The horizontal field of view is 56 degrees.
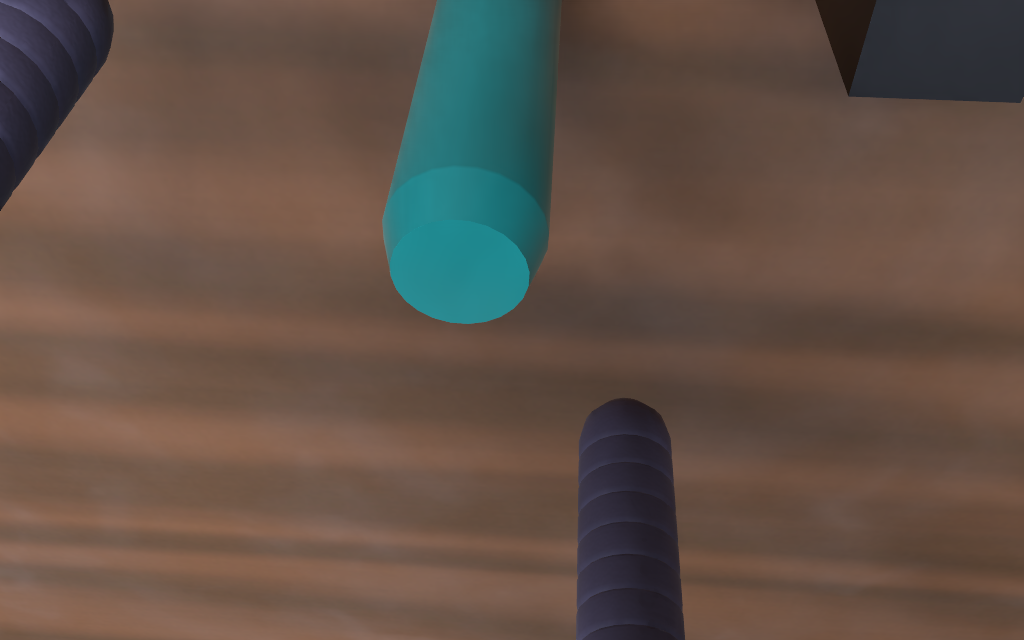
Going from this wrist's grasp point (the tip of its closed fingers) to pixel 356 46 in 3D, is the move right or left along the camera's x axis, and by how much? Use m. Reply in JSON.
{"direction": "left", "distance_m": 0.033}

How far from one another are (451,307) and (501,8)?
0.155ft

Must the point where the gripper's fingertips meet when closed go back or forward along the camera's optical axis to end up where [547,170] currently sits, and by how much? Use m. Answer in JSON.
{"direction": "back", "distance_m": 0.021}

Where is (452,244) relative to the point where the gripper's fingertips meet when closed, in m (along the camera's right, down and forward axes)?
(-0.011, 0.021, -0.033)

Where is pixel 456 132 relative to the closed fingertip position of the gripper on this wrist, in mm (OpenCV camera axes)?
(-11, 7, -26)

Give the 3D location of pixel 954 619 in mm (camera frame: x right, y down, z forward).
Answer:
(143, 96, 307)

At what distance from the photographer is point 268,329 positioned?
0.230 m

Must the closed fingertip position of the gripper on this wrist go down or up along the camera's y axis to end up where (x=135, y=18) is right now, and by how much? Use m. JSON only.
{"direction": "up", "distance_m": 0.026}

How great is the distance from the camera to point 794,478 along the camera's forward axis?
0.259 meters

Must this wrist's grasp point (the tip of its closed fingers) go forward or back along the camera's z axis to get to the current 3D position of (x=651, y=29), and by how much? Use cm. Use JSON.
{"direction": "forward", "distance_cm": 3.1}

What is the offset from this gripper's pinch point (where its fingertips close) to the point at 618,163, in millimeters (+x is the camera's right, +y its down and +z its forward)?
(17, -2, 52)

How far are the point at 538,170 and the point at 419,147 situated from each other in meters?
0.014

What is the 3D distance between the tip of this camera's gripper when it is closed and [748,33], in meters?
0.053

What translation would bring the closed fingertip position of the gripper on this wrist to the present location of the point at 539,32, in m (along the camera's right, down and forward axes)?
(0.000, -0.011, -0.003)

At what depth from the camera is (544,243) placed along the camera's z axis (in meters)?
0.112

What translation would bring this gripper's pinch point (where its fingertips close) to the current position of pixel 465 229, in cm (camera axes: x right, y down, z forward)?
(-0.9, 1.9, -3.4)

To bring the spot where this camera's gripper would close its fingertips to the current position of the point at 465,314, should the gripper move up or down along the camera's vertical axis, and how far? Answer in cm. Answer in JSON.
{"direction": "down", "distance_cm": 2.9}

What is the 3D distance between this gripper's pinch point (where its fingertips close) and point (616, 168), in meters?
0.055

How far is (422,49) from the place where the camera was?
175 mm

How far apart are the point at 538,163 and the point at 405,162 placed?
0.052 ft
